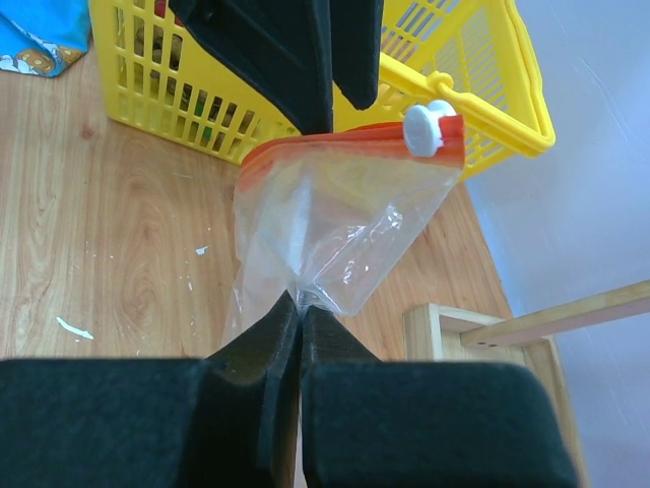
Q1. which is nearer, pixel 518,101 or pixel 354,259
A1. When pixel 518,101 and pixel 354,259 are compared by distance to the camera, the closer is pixel 354,259.

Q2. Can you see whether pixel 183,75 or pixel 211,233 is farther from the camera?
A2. Of the pair pixel 183,75 and pixel 211,233, the one farther out is pixel 211,233.

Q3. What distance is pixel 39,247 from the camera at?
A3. Judging by eye, pixel 39,247 is 35.1 cm from the camera.

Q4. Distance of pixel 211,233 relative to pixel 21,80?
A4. The estimated distance from pixel 211,233 to pixel 21,80 is 24.9 cm.

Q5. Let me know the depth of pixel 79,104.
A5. From where the picture was taken, pixel 79,104 is about 42.6 cm away.

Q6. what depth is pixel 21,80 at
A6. From the viewpoint of this photo, pixel 21,80 is 40.6 cm away.

